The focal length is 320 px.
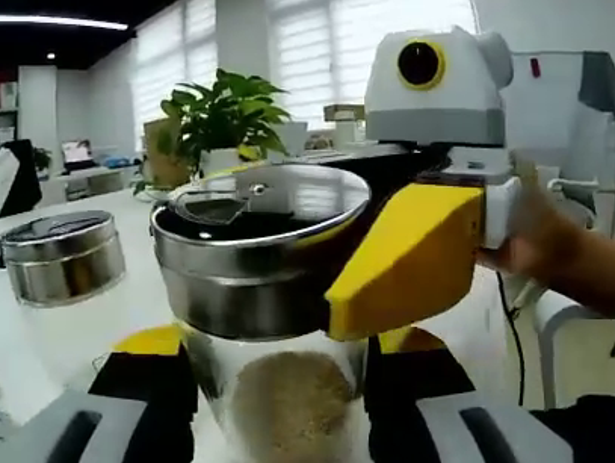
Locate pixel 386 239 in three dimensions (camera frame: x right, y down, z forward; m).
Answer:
(0.014, 0.002, 0.055)

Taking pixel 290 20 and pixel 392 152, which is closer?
pixel 392 152

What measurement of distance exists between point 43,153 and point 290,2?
2.726 meters

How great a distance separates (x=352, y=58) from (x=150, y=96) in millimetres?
2650

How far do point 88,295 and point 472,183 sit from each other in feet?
0.429

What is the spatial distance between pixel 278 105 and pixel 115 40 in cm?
319.3

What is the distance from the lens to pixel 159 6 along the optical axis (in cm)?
284.8

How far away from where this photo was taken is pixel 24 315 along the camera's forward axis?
0.278 ft

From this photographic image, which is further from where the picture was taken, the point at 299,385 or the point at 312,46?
the point at 312,46

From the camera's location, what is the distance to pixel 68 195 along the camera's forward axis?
3459 millimetres

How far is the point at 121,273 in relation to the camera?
0.113 m

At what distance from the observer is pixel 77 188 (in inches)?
131.13

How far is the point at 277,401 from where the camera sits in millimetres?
81

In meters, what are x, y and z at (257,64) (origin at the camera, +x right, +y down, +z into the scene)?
(-0.429, -1.468, 2.516)

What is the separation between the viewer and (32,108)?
3.171 meters

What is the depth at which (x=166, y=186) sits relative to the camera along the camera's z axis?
3.210ft

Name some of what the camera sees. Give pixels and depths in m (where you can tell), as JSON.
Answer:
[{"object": "squat round steel tin", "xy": [64, 256], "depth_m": 0.085}, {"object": "leafy potted plant", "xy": [219, 120], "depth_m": 0.810}, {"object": "white worktop", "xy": [61, 347], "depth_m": 0.089}, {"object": "seasoning bottle", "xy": [275, 354]}]

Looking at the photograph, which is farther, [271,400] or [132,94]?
[132,94]
